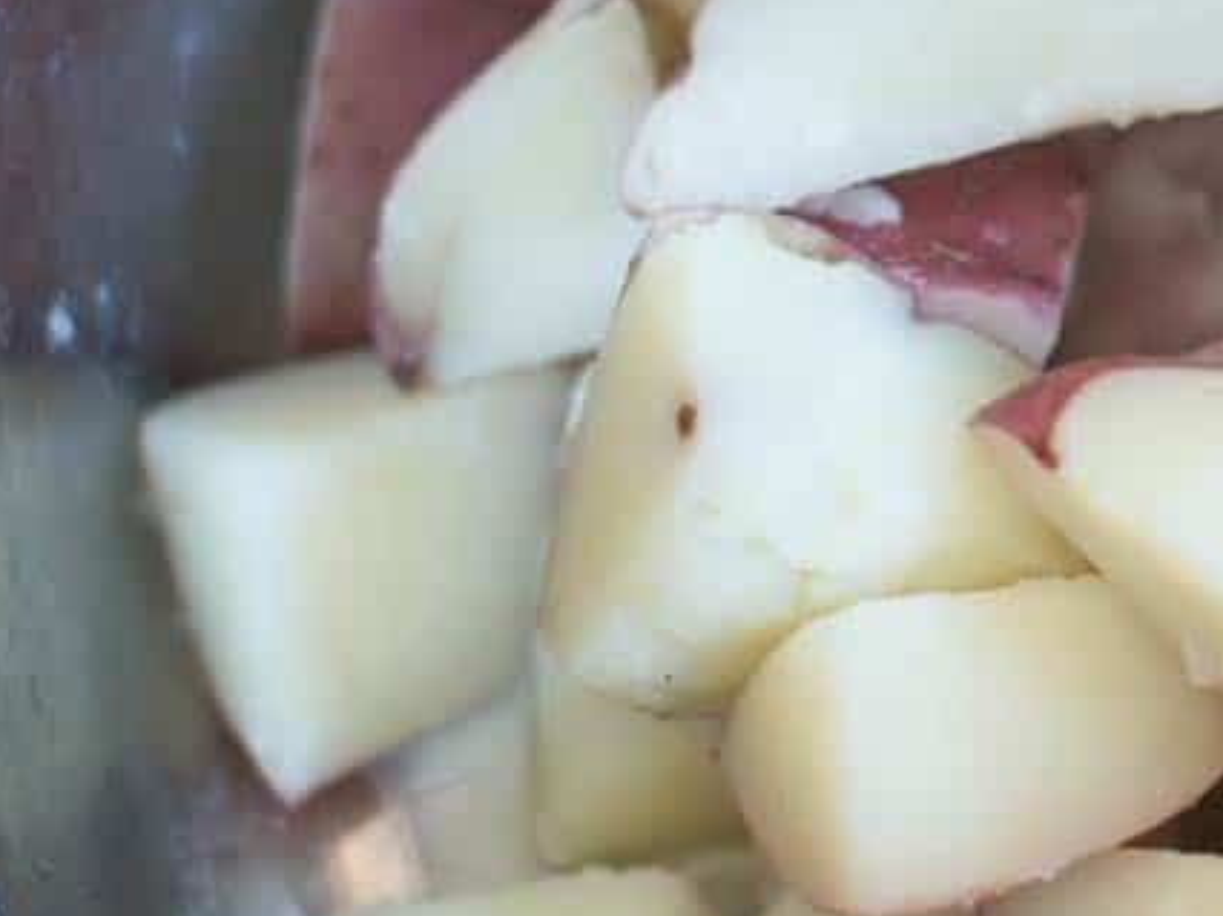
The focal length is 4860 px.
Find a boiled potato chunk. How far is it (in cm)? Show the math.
Pixel: (773, 463)
Opposite edges: (544, 636), (945, 325)
Size in the image = sqrt((945 - 544)^2 + (636 - 325)^2) = 507 px
Real size ≈ 3.4 cm
Distance = focal length * real size / size in the image = 4860 * 3.4 / 507 = 32.6 cm
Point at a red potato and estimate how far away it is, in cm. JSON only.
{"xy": [997, 27], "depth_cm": 33.7}
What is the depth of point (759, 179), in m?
0.33
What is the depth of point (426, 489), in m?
0.34
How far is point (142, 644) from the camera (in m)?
0.34
